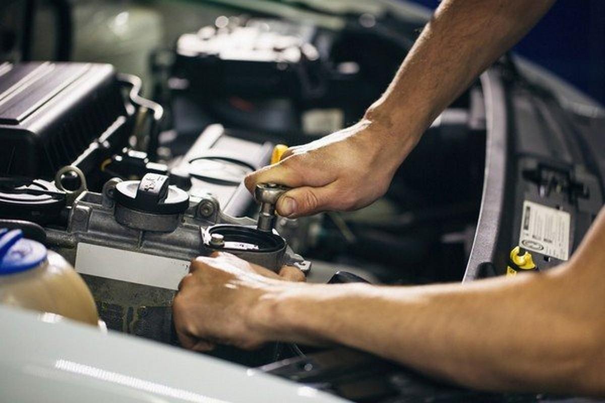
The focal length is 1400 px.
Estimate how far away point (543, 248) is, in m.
1.739
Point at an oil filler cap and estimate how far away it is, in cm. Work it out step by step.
Position in the image: (152, 195)
Edges: (115, 190), (188, 200)
Apparent size = √((188 - 115)² + (200 - 190)²) = 74 px
True size ≈ 8.0 cm
Distance from the camera = focal length · true size / apparent size = 1400 · 8.0 / 74 = 151.4 cm
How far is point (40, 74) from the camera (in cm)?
188.9
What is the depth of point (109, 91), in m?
1.955
